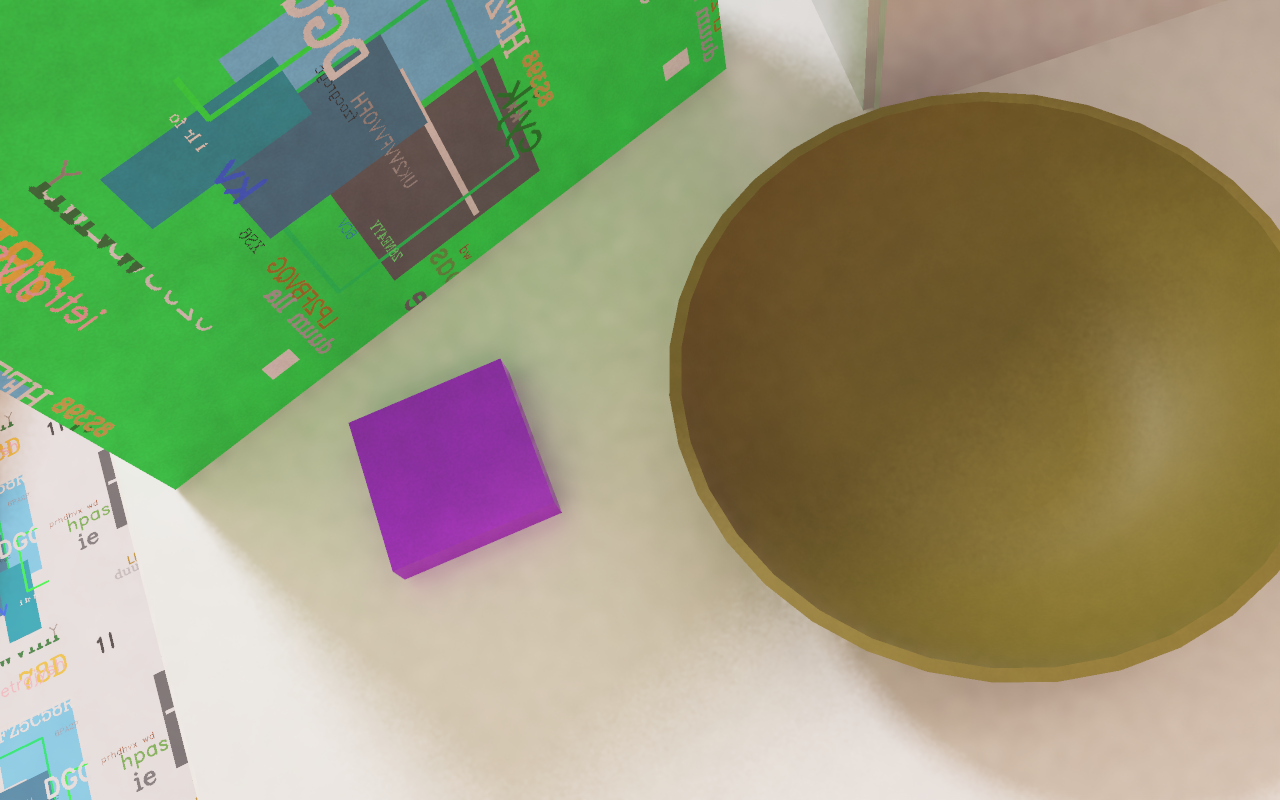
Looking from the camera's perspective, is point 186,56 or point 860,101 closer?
point 186,56

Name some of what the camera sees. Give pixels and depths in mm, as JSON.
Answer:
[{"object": "tile", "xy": [452, 469], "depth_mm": 307}]

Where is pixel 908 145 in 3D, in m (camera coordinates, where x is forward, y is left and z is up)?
(0.298, -0.072, 0.068)

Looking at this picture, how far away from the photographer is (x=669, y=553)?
0.978 feet

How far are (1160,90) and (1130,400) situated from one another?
10.4cm

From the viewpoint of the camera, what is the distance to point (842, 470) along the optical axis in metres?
0.29

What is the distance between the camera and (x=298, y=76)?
24.9 cm

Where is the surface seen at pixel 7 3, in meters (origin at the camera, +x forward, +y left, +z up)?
(0.197, 0.113, 0.071)

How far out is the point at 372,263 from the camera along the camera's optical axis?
0.31 m

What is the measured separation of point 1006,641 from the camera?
0.830 feet

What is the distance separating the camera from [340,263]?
30.3 centimetres

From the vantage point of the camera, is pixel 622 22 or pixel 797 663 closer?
pixel 797 663

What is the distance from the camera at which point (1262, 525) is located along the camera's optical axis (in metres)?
0.24

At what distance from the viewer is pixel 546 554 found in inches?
11.95

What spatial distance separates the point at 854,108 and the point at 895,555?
0.472 feet

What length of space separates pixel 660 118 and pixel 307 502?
0.527ft

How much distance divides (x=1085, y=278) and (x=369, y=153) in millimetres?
192

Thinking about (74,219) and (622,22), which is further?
(622,22)
